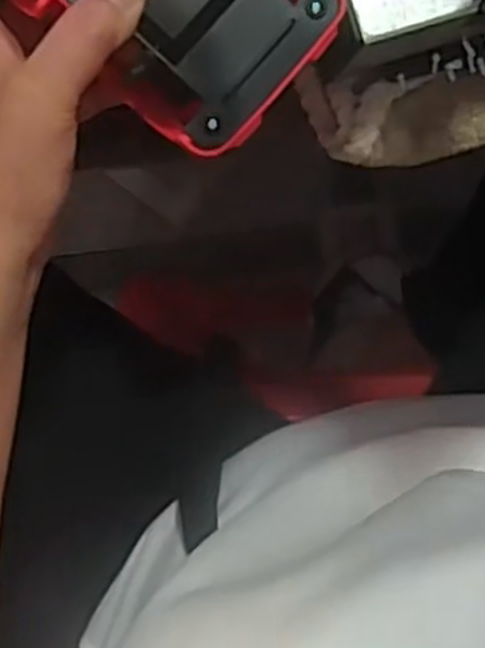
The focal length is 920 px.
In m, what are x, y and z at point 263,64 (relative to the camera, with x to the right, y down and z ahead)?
(0.007, -0.092, 0.318)

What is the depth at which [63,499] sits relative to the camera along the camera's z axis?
1.460 ft

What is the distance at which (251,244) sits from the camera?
109.1cm

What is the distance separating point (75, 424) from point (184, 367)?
10.4cm

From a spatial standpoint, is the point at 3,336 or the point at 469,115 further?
the point at 469,115

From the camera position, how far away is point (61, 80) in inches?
11.79

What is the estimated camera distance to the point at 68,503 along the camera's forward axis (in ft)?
1.462

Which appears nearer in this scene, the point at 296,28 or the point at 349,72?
the point at 296,28

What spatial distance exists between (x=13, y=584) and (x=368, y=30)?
278 mm

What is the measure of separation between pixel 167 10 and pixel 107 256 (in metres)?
0.769

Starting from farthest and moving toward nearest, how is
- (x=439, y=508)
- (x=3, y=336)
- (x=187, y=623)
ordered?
(x=3, y=336) → (x=439, y=508) → (x=187, y=623)

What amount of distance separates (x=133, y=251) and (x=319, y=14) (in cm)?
78.8

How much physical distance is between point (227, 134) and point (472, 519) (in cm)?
15.5

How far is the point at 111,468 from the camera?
1.523ft

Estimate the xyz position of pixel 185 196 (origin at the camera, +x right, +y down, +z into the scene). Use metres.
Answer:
(-0.066, -0.148, 1.061)

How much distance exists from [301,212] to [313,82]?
0.673 meters

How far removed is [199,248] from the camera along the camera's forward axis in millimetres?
1091

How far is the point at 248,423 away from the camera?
1.751ft

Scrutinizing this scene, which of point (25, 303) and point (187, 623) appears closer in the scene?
point (187, 623)

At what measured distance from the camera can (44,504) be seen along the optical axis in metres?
0.439

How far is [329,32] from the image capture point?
32.0 centimetres

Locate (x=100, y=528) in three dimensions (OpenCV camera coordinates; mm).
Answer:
(-68, 96, 450)

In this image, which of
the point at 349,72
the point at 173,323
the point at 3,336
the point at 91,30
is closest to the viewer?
the point at 91,30
